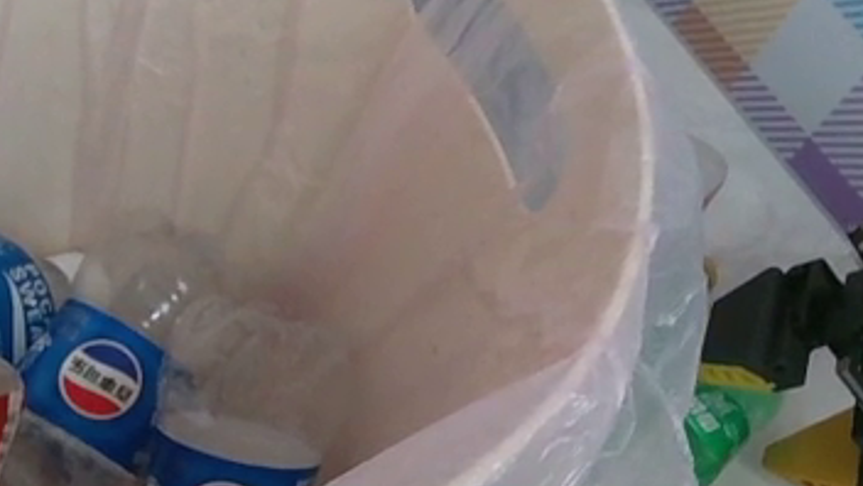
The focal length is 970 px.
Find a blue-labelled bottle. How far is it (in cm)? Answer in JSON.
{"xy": [253, 391], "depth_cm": 32.7}
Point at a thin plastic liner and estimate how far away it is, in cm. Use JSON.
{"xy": [297, 28], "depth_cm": 30.5}
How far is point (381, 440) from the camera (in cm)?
32.4
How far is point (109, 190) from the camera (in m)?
0.38
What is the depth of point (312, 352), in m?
0.34
